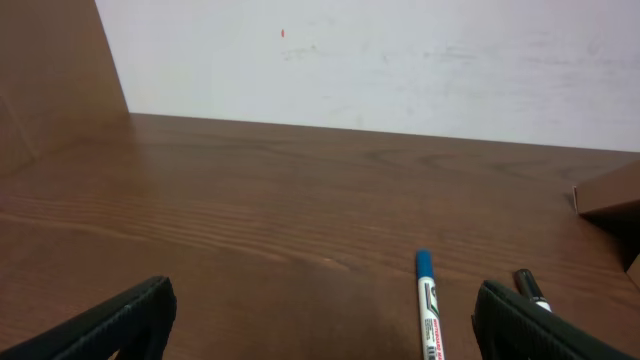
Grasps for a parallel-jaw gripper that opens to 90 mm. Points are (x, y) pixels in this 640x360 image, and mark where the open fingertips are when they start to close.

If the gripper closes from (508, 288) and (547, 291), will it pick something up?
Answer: Yes

